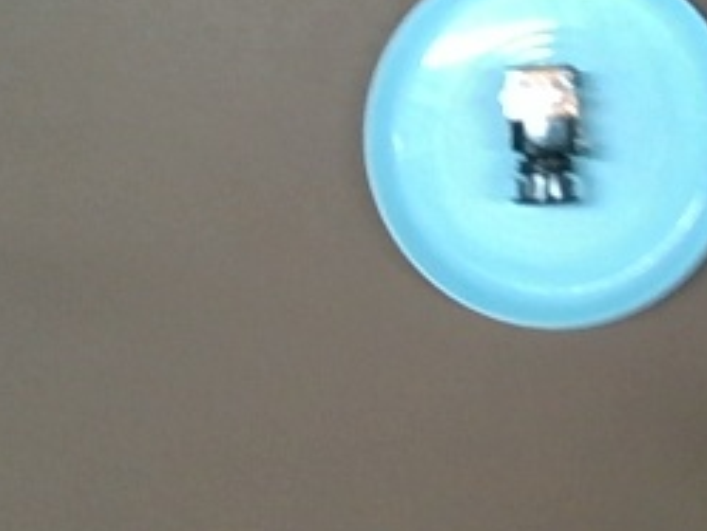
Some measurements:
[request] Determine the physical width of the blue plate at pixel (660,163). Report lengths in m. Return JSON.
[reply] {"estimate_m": 0.187}
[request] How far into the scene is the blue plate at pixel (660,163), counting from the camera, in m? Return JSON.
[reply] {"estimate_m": 0.537}
